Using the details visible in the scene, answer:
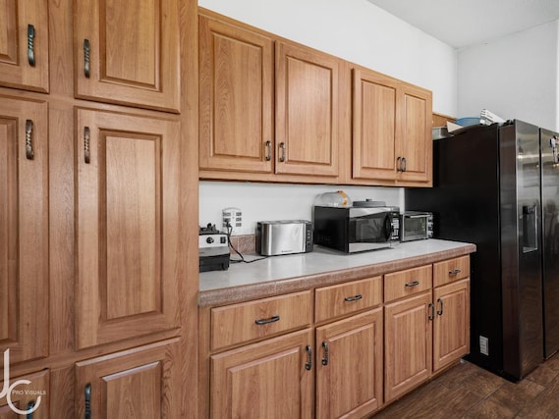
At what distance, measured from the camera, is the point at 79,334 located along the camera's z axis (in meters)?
0.99

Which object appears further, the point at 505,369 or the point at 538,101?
the point at 538,101

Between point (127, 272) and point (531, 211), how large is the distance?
258 cm

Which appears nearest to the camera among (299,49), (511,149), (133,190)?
(133,190)

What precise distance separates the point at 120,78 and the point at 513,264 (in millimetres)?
2511

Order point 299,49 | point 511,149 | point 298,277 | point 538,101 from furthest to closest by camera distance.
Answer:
point 538,101 > point 511,149 > point 299,49 > point 298,277

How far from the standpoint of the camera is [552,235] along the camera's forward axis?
95.5 inches

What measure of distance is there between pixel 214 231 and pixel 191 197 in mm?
455

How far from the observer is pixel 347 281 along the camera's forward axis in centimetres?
158

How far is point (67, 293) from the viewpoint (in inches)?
38.7

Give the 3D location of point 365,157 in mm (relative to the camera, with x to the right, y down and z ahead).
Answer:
(576, -345, 2078)

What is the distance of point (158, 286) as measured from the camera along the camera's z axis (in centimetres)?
112

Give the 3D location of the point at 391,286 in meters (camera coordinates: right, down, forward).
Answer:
(0.63, 0.43, 1.76)

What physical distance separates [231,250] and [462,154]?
188 centimetres

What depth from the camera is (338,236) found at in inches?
77.8

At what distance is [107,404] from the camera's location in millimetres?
1037

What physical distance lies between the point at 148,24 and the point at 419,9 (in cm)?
243

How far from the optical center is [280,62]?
1711mm

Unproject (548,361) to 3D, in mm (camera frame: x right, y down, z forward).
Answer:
(2089, 1181, 2376)

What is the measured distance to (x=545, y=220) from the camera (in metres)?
2.34

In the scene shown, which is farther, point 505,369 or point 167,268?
point 505,369

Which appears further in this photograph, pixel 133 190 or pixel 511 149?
pixel 511 149

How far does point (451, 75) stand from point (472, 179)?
1.54m
